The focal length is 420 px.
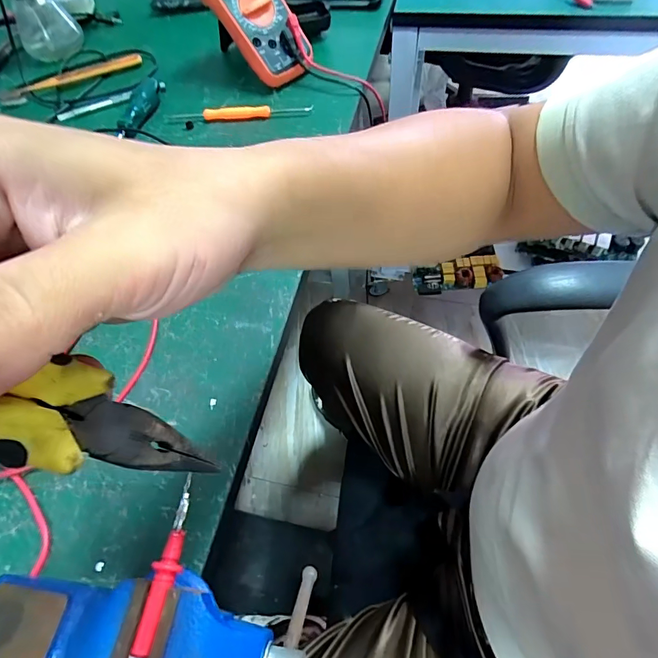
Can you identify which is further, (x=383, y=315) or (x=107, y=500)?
(x=383, y=315)

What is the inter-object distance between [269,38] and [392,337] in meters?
0.392

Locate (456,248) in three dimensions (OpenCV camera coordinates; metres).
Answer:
(0.087, -0.055, 0.290)

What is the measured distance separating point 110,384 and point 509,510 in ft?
1.010

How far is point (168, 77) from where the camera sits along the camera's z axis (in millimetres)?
547

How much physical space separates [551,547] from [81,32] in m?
0.831

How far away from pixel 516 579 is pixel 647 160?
0.910 feet

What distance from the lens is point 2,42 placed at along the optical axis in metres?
0.602

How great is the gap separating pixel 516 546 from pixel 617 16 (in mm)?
696

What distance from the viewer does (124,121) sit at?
0.481 metres

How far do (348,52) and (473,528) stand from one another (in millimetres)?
633

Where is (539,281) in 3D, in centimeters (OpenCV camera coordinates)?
(23.9, -5.3, 48.0)

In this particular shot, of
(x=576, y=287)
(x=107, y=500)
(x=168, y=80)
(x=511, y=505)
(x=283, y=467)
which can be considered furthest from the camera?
(x=283, y=467)

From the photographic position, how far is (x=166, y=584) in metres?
0.177

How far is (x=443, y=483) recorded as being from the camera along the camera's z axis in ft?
1.651

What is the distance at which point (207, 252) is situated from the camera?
126 millimetres

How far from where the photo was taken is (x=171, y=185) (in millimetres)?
122

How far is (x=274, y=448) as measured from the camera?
107.4 centimetres

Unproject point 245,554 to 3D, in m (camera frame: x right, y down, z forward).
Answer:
(-0.189, 0.510, 0.961)

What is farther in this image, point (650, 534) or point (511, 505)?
point (511, 505)

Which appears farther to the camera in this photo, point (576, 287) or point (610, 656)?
point (576, 287)

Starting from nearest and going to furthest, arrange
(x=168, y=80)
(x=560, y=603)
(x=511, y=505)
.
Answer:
(x=560, y=603) < (x=511, y=505) < (x=168, y=80)

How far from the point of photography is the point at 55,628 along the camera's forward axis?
0.192 meters
